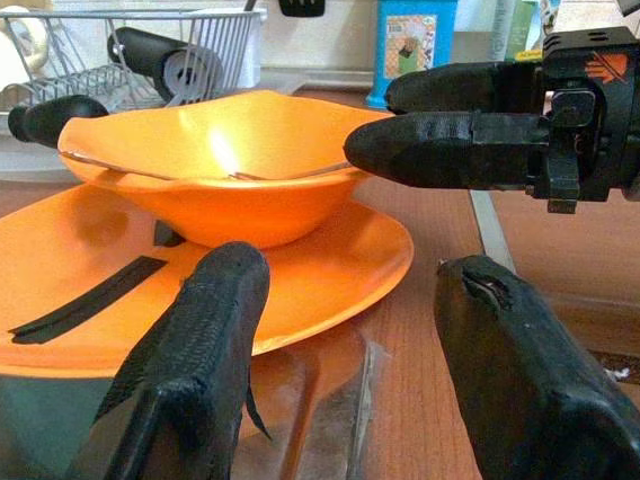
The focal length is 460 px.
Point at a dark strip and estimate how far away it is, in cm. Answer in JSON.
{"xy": [86, 299], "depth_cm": 20.9}
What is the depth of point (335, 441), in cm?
15.3
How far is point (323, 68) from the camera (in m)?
0.757
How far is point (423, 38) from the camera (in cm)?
59.6
